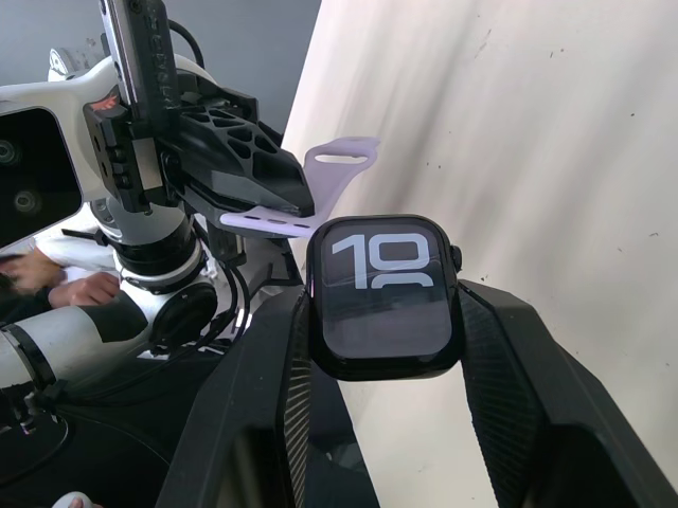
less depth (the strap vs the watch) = the watch
